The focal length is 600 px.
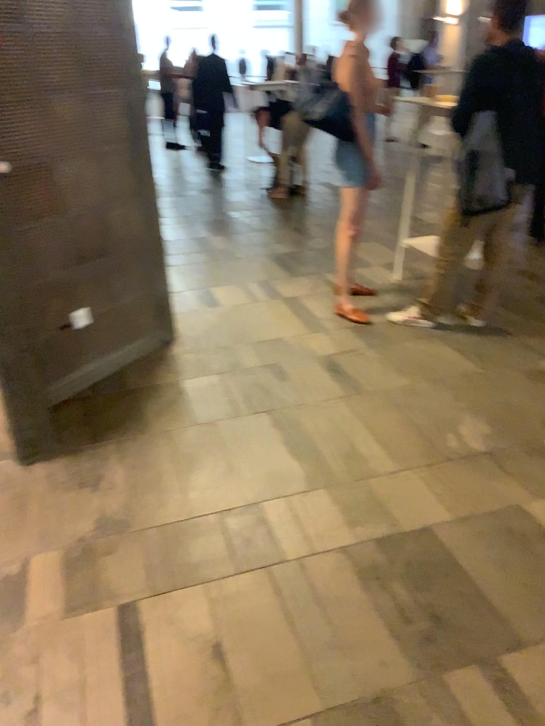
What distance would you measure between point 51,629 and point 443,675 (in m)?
1.09

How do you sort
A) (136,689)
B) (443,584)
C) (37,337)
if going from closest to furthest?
(136,689)
(443,584)
(37,337)

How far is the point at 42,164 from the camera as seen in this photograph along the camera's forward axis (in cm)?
255

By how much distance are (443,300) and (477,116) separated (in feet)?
3.30

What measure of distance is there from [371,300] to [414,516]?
204 centimetres

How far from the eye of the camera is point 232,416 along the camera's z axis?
2.75 m

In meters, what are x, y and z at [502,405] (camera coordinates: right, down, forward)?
(1.05, 0.23, 2.75)

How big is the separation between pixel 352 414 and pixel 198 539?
989 mm

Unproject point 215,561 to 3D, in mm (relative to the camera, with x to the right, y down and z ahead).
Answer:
(-179, 665, 1945)

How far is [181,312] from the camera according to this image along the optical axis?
3961 mm

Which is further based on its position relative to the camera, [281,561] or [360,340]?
[360,340]

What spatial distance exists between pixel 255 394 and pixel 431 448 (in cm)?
89

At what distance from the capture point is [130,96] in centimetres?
289

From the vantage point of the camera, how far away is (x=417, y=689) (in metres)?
1.52

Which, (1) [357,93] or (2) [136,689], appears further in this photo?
(1) [357,93]

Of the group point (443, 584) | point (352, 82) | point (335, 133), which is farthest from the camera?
point (335, 133)

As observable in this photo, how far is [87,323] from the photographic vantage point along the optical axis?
2.97 metres

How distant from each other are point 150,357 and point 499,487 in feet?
6.38

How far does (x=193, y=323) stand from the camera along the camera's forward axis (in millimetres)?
3770

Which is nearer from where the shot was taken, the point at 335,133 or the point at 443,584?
the point at 443,584

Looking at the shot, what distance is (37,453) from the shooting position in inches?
97.9

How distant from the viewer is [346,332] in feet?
11.7

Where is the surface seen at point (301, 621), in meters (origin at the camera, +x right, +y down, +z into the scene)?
(0.08, 0.76, 1.72)
